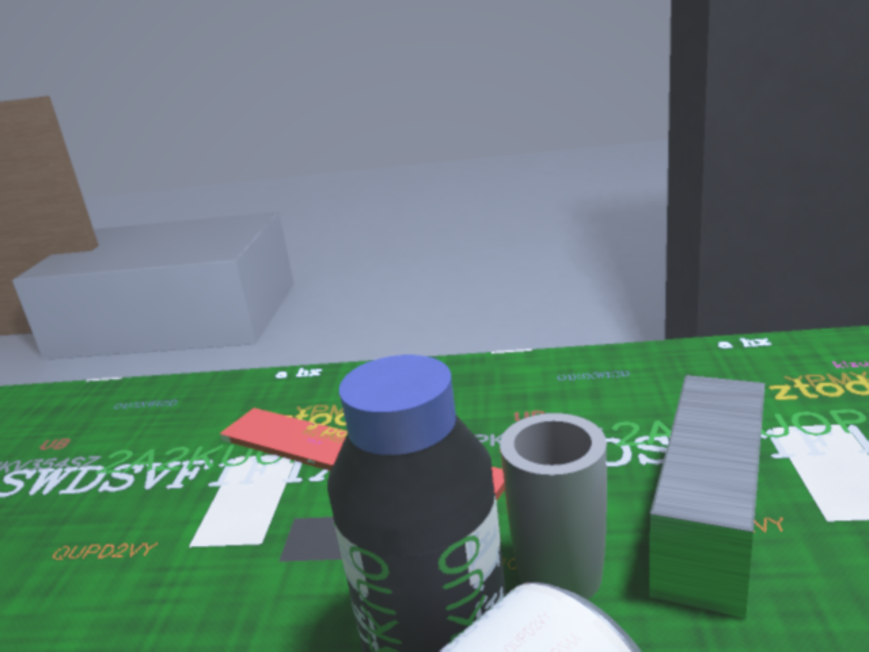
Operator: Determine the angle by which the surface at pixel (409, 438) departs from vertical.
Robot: 0°
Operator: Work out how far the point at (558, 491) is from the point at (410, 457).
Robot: 2.2 inches
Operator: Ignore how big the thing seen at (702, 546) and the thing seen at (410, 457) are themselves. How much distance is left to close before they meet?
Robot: 1.9 inches
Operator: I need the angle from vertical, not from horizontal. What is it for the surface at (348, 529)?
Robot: 0°
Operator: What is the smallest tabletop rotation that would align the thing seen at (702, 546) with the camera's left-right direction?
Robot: 66°
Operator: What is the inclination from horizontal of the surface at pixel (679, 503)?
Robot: 0°
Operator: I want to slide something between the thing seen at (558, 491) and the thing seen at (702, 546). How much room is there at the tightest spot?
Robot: 0.6 inches
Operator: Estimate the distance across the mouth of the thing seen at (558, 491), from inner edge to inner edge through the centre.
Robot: 1.0 inches
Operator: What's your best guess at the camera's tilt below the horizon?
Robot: 25°
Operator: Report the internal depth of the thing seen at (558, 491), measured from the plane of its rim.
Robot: 2.0 inches
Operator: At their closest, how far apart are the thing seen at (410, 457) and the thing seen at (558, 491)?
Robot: 0.4 inches
